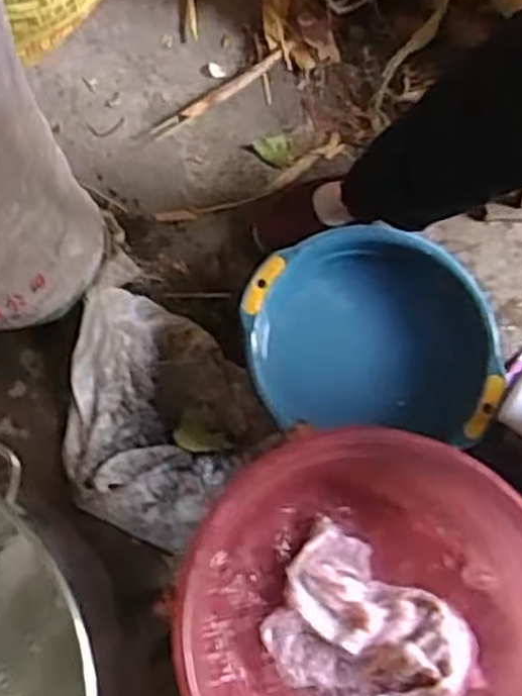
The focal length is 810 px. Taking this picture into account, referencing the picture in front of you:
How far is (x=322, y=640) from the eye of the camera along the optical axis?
2.512ft

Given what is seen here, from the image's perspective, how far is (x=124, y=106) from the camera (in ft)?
3.861

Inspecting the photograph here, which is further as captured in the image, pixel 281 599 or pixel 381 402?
pixel 381 402

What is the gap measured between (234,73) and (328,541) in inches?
28.84

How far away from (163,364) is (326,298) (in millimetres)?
242

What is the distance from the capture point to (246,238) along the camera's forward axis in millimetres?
1158

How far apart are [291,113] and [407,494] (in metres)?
0.647

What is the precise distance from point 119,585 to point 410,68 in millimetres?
848

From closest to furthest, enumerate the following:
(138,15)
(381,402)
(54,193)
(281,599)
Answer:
(281,599)
(54,193)
(381,402)
(138,15)

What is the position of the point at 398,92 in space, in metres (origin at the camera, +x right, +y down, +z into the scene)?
(0.204, -0.386, 1.217)

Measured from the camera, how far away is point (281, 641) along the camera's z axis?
0.762m

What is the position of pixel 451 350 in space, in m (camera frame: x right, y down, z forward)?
(0.260, 0.000, 1.156)

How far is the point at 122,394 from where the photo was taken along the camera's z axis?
107.0 cm

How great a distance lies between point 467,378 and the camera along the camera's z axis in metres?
1.142

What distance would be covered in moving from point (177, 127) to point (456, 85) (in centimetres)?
49.6

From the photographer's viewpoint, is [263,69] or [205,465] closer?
[205,465]

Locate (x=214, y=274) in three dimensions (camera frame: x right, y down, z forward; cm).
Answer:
(-6.8, -10.6, 114.1)

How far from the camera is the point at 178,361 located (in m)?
1.084

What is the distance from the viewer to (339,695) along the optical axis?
0.755 m

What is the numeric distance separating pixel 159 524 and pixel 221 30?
73.7cm

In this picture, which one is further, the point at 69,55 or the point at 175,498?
the point at 69,55

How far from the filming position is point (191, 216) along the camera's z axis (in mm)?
1153

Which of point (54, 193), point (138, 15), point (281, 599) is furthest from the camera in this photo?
point (138, 15)
